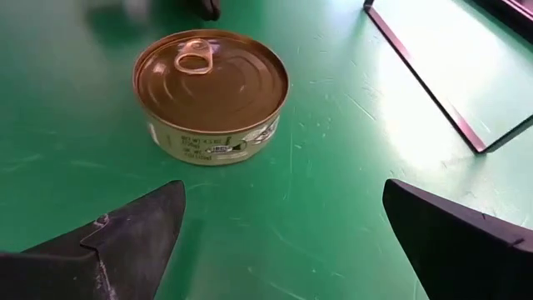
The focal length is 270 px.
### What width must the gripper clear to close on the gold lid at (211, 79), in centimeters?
8.7 centimeters

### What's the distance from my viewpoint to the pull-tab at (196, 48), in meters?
0.167 meters

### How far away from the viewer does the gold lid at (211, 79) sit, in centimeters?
15.7 centimeters

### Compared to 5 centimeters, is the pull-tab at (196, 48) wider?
No

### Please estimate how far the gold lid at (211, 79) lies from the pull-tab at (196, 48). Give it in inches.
1.0 inches

